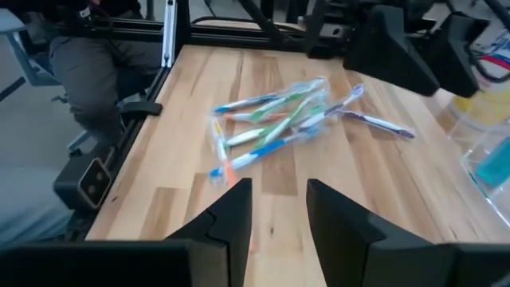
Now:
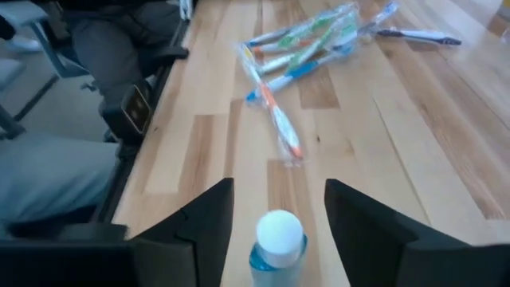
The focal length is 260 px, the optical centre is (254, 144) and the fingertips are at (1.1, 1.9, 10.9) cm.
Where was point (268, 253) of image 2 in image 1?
out of view
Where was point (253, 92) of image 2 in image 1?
[217, 168]
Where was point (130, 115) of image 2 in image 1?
[86, 191]
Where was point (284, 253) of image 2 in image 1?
out of view
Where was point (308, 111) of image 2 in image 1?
[267, 196]
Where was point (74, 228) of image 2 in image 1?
out of view
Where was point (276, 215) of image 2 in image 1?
out of view
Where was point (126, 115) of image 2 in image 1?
[81, 194]
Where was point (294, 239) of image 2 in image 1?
out of view
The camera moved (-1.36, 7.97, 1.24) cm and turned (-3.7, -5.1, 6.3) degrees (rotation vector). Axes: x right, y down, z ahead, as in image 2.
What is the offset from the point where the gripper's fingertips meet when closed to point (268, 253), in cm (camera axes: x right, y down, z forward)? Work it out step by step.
In image 1: out of view, so can't triangulate
Depth by eye ≈ 12.0 cm
Right of the camera = (x - centre x) × depth / focal length = (268 - 254) × 12.0 / 260 = 0.6 cm
Down from the camera = (y - centre y) × depth / focal length = (253 - 144) × 12.0 / 260 = 5.0 cm
Offset = (right, down, depth) - fingertips = (0.6, 5.0, 12.0) - (1.1, 1.9, 10.9) = (-0.5, 3.1, 1.1) cm
Between the fingers? no
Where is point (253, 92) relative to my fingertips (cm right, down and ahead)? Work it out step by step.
In image 1: (217, 168)
Lens distortion: small
With the camera's turn undone = (217, 168) rotated by (3.7, 5.1, -6.3) degrees = (242, 154)
Disparity in y = 154 - 92 = 62 px
Pixels from centre = 154 - 144 = 10 px
Depth = (focal length × move down - pixels from centre × move ahead) / disparity = (260 × 7.97 - 10 × 1.24) / 62 = (2072.2 - 12.4) / 62 = 2059.8 / 62 = 33.2 cm
Right of the camera = (x - centre x) × depth / focal length = (253 - 254) × 33.2 / 260 = -0.1 cm
Down from the camera = (y - centre y) × depth / focal length = (92 - 144) × 33.2 / 260 = -6.6 cm
Offset = (right, down, depth) - fingertips = (-0.1, -6.6, 33.2) - (1.1, 1.9, 10.9) = (-1.2, -8.5, 22.3) cm
Between the fingers? no
